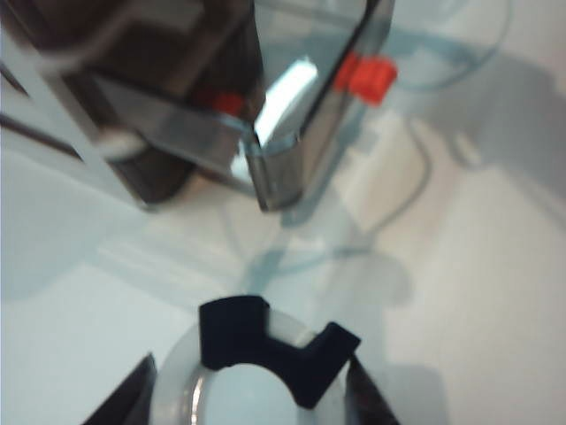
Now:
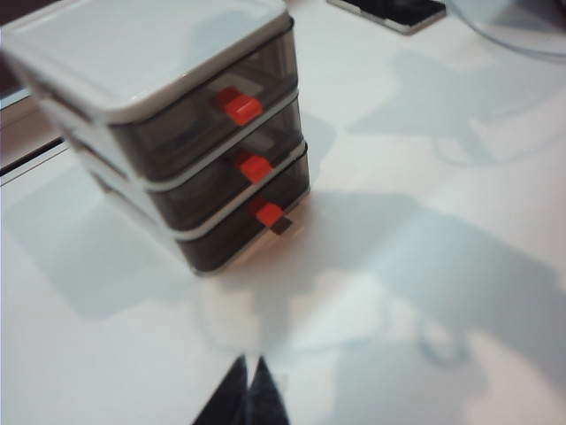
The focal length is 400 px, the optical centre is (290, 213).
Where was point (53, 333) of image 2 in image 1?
out of view
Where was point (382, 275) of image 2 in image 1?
[379, 163]
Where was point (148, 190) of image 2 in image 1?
[45, 81]
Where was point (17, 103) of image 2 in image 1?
out of view
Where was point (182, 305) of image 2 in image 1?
[136, 250]
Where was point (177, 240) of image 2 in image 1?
[108, 161]
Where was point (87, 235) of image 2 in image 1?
out of view
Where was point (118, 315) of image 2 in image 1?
[48, 282]
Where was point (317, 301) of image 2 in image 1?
[310, 208]
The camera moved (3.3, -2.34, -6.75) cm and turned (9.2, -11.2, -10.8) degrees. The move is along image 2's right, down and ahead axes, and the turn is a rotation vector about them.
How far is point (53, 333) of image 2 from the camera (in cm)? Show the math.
Same point in image 1: out of view, so can't triangulate
Depth ≈ 29.6 cm
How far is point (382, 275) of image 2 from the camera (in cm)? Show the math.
Same point in image 1: (379, 163)
Lens distortion: small
With the camera's turn undone = (379, 163) rotated by (-9.2, 11.2, 10.8) degrees = (467, 252)
Parallax in x = 467 - 382 = 85 px
Pixels from centre = 467 - 290 = 177 px
Depth = (focal length · move right - pixels from centre · move ahead) / parallax = (400 · 3.3 - 177 · (-6.75)) / 85 = (1320 - (-1194.75)) / 85 = 2514.75 / 85 = 29.6 cm
